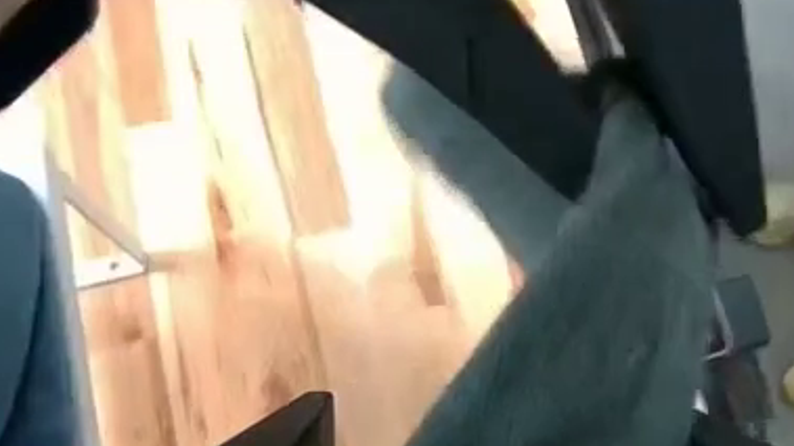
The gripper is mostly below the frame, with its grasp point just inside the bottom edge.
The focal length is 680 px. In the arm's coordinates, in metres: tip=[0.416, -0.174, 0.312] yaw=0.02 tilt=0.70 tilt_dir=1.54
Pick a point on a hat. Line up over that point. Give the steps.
Hat: pixel (568, 398)
Spot straight below the gripper: (490, 438)
Offset right in the picture ≈ 0.004 m
Offset up in the picture ≈ -0.001 m
Picture right, in the arm's axes = (cos(yaw), sin(yaw)) = (cos(0.02), sin(0.02)) = (1.000, 0.020)
Picture up, in the arm's axes = (-sin(yaw), cos(yaw)) = (-0.020, 1.000)
Move = offset right × picture right + offset up × picture up = 0.004 × (1.000, 0.020) + (-0.001) × (-0.020, 1.000) = (0.004, -0.001) m
New position = tip + move = (0.416, -0.174) + (0.004, -0.001) = (0.420, -0.175) m
Length of the move = √(0.004² + (-0.001)²) = 0.004 m
Lined up before the move (within 0.02 m)? 0.004 < 0.02, so yes
